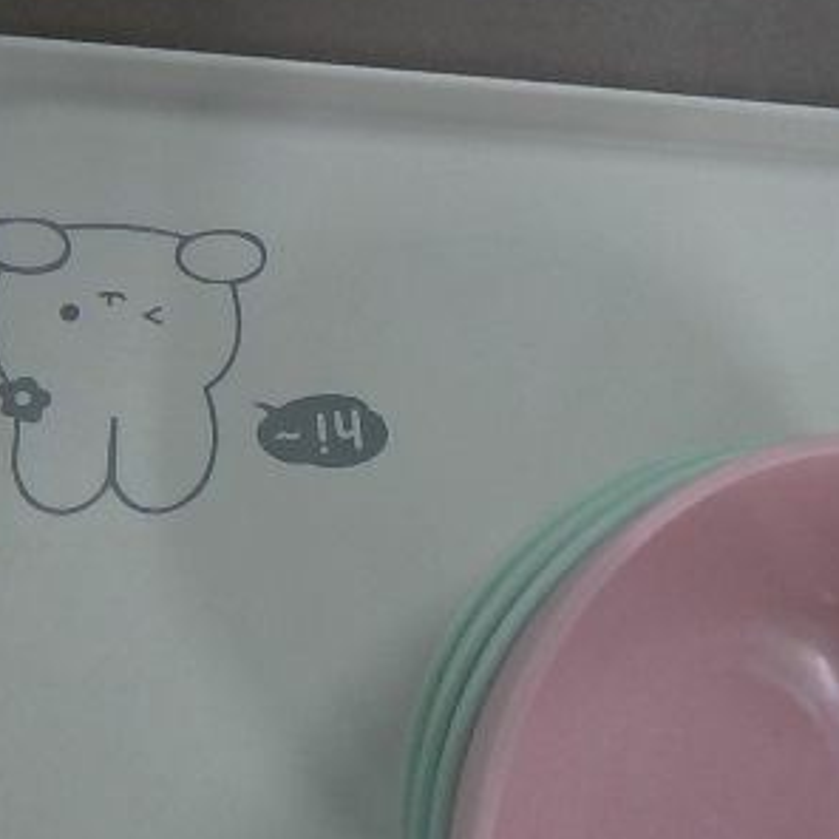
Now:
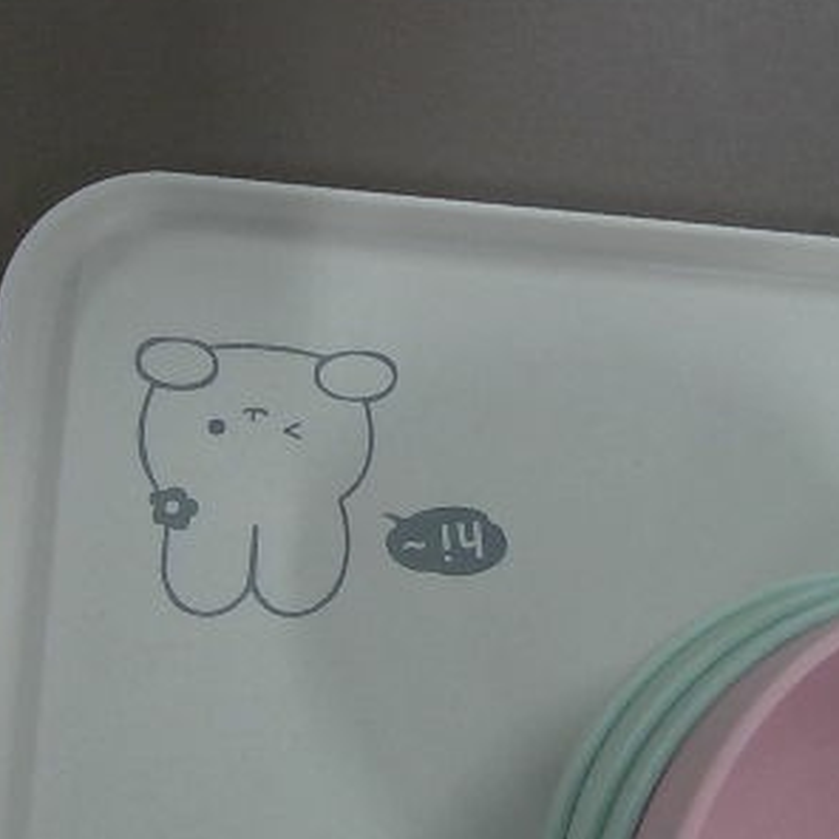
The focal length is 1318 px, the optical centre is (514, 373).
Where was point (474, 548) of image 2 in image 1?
[353, 438]
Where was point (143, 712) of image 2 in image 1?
out of view
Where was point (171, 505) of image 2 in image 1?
[21, 397]
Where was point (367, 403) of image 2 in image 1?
[233, 286]
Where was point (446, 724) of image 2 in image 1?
[325, 622]
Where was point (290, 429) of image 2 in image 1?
[150, 314]
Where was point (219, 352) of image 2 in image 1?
[71, 233]
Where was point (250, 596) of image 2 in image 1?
[110, 492]
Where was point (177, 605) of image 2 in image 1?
[29, 502]
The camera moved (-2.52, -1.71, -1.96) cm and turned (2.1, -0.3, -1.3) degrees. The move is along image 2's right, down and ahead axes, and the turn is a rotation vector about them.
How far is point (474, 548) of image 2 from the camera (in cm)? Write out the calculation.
In image 1: (353, 438)
Lens distortion: small
Corrected for the turn = (353, 438) rotated by (-2.1, 0.3, 1.3) degrees = (358, 483)
Disparity in x = 358 − 474 = -116 px
Pixels from centre = 358 − 514 = -156 px
Depth = (focal length × move right − pixels from centre × move ahead) / disparity = (1318 × (-2.52) − (-156) × (-1.96)) / (-116) = (-3321.36 − 305.76) / (-116) = -3627.12 / (-116) = 31.3 cm
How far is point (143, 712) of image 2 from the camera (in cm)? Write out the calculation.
In image 1: out of view, so can't triangulate
Depth ≈ 29.2 cm
